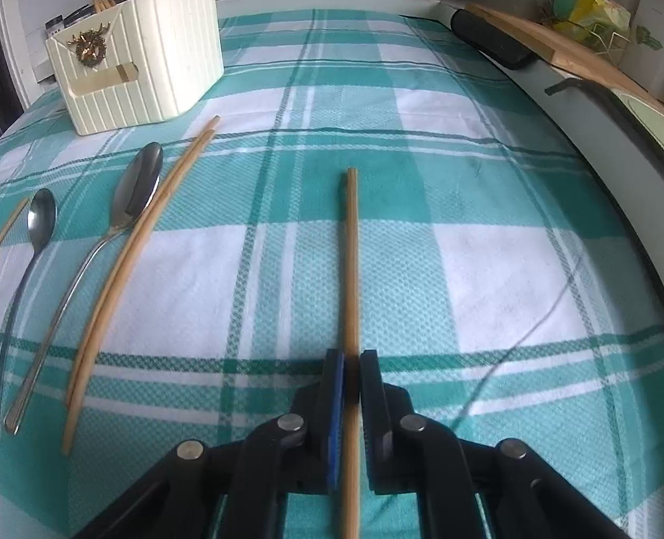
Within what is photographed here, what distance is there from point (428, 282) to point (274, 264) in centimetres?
7.5

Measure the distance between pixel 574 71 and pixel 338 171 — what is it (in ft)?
0.92

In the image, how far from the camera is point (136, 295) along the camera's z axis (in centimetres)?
14.7

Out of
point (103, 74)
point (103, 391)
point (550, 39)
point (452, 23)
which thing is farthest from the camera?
point (452, 23)

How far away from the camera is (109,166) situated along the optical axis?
214mm

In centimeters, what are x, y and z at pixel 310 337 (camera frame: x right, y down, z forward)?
(-0.9, 2.9, 13.6)

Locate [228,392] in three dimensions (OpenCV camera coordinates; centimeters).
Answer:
(-4.3, 5.0, 12.2)

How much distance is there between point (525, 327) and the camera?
13.6 cm

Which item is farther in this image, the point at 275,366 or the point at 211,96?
the point at 211,96

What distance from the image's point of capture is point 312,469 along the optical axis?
0.06m

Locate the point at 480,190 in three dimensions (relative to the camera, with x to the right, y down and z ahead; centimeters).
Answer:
(9.5, -5.1, 19.1)

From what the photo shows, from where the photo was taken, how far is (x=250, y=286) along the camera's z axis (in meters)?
0.15

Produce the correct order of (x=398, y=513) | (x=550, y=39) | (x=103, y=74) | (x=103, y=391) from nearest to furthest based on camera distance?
(x=398, y=513) → (x=103, y=391) → (x=103, y=74) → (x=550, y=39)

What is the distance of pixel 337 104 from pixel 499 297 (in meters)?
0.20

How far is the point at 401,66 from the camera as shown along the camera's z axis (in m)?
0.32

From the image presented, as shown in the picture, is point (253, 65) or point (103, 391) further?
point (253, 65)

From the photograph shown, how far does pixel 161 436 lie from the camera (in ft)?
0.35

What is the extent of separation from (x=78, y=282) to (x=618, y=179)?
378 mm

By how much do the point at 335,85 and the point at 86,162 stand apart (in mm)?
247

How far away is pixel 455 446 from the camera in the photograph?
6.0 centimetres

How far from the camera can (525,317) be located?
5.46 inches

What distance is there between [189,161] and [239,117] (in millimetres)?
67

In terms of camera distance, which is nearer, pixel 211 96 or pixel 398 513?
pixel 398 513
